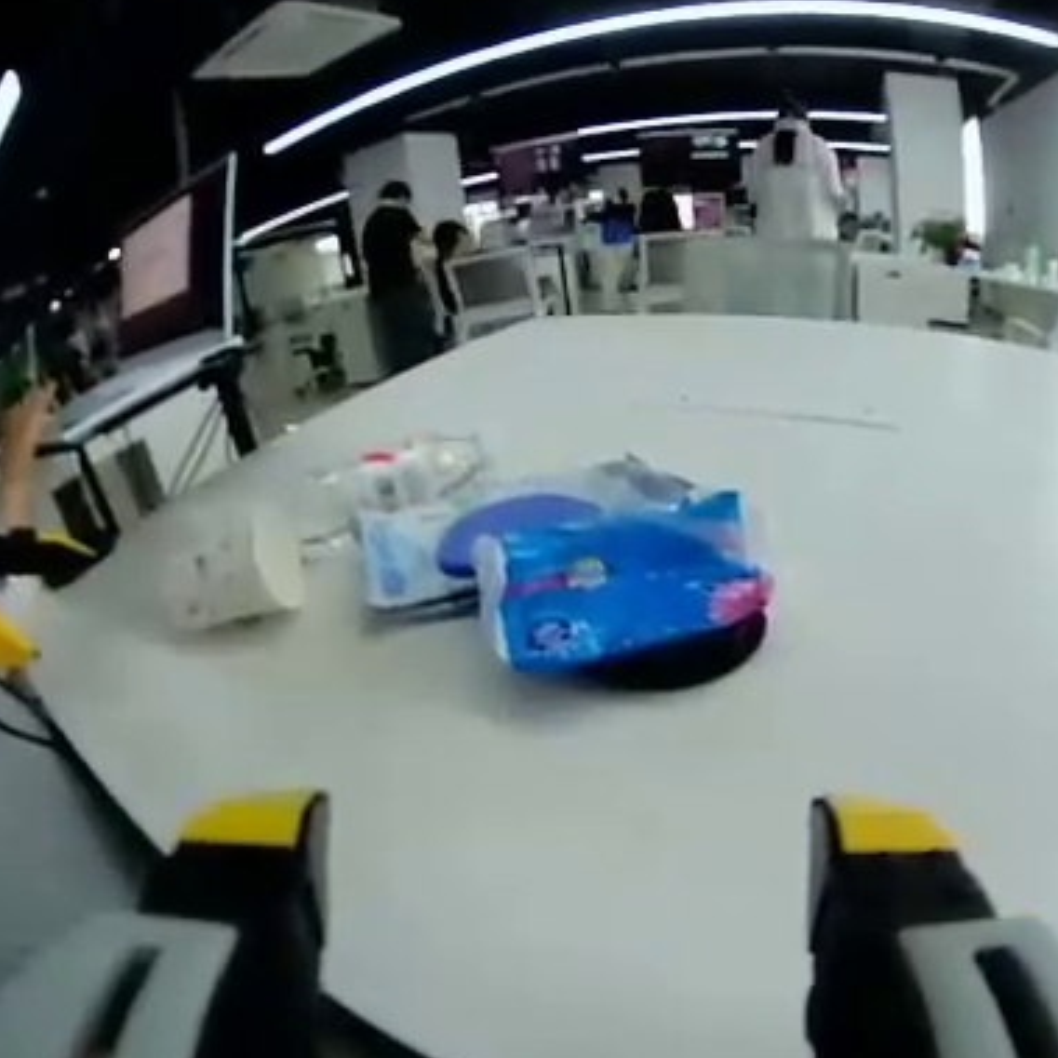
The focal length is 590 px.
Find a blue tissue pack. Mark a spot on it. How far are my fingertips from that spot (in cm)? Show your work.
Where the fingertips would meet: at (606, 785), depth ≈ 12.8 cm
Blue tissue pack: at (593, 593), depth ≈ 27.3 cm
Forward = object depth − fingertip depth = 27.3 − 12.8 = 14.5 cm
Right of the fingertips ≈ 0.5 cm
Down from the fingertips ≈ -3.4 cm
Distance = √(forward² + right² + down²) = √(14.5² + 0.5² + (-3.4)²) = 14.9 cm
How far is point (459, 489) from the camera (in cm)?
44.4
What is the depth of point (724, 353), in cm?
79.0
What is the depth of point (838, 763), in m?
0.21
